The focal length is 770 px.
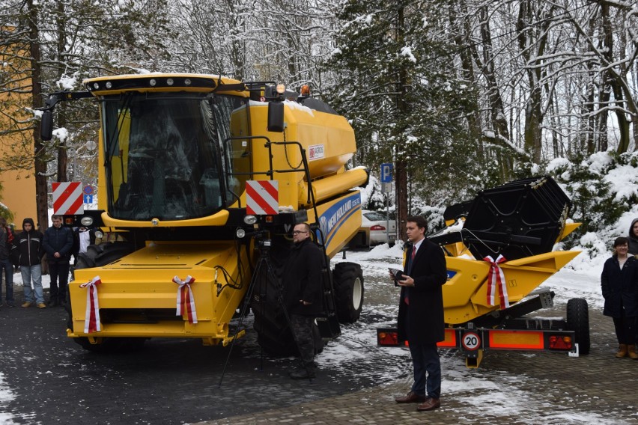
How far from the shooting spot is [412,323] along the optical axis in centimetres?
729

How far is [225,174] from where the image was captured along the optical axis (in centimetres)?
938

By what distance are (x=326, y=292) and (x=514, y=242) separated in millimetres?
2380

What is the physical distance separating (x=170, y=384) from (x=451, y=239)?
3.82m

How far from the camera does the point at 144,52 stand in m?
20.5

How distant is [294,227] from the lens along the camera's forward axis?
9016 mm

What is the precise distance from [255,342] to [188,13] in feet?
93.1

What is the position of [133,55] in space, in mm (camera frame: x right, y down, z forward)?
(-4904, -4151, 20469)

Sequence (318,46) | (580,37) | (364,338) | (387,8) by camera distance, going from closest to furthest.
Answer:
(364,338) < (387,8) < (580,37) < (318,46)

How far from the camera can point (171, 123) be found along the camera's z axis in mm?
9305

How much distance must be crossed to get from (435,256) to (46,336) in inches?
275

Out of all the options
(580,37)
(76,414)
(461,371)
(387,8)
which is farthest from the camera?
(580,37)

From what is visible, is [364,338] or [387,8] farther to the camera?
[387,8]

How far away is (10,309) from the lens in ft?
48.8

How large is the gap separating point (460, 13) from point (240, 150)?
15.7 m

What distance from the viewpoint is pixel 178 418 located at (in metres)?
7.16

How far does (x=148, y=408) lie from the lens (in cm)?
755

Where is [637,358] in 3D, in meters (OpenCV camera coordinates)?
(3.82, 1.75, 9.28)

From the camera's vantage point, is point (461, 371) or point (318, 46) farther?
point (318, 46)

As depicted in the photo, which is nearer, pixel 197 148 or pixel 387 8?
pixel 197 148

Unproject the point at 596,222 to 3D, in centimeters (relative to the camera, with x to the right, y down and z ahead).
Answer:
(688, 25, 1919)

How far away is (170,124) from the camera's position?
30.6 ft

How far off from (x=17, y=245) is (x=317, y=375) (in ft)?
30.6
